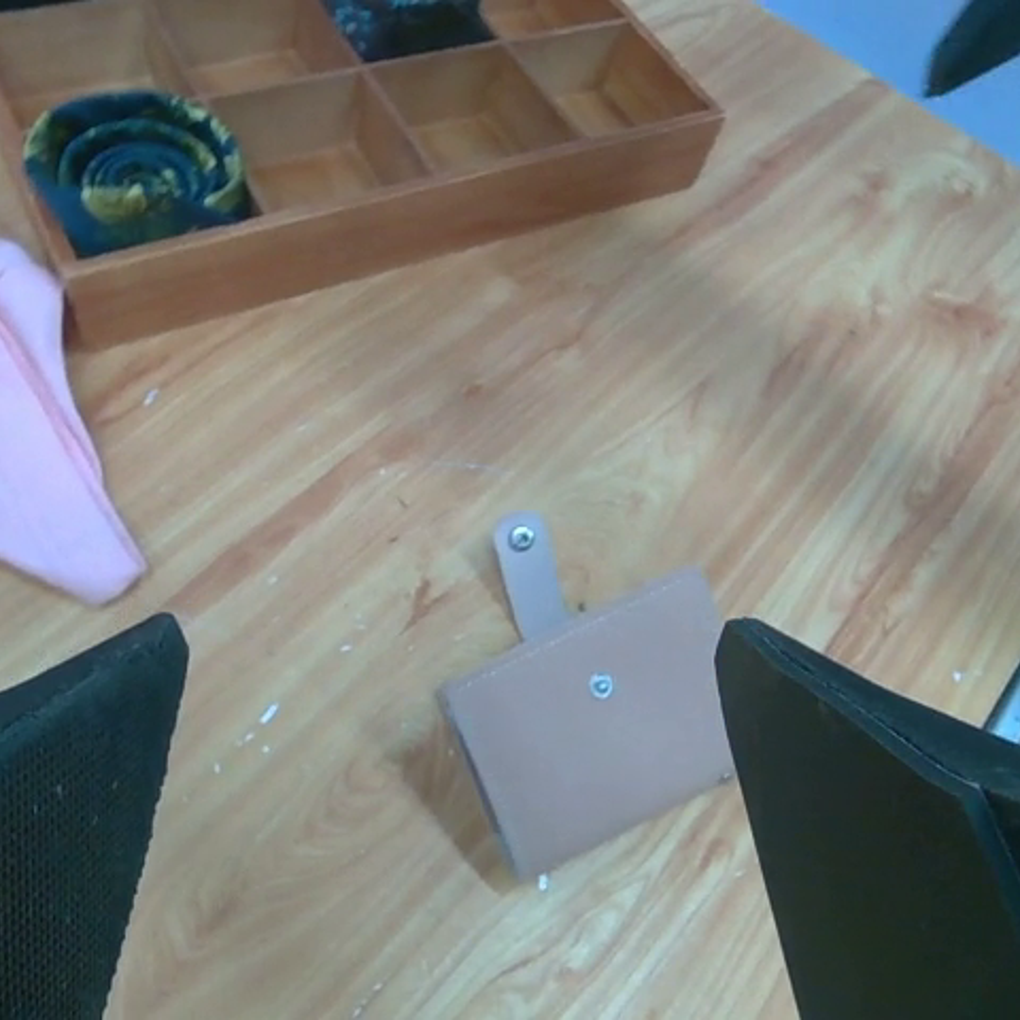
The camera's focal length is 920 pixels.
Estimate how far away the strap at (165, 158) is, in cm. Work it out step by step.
Actual size: about 8.7 cm
Edges: (37, 188), (235, 142)
Size in the image = sqrt((235 - 37)^2 + (188 - 142)^2) = 203 px
Distance = focal length * actual size / size in the image = 920 * 8.7 / 203 = 39.4 cm
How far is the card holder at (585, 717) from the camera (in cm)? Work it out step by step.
Actual size: about 12.4 cm
Edges: (519, 515), (649, 820)
Size in the image = sqrt((649 - 519)^2 + (820 - 515)^2) = 332 px
Distance = focal length * actual size / size in the image = 920 * 12.4 / 332 = 34.4 cm
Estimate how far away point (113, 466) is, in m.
0.378
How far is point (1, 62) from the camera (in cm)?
44.5
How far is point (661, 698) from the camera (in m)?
0.323
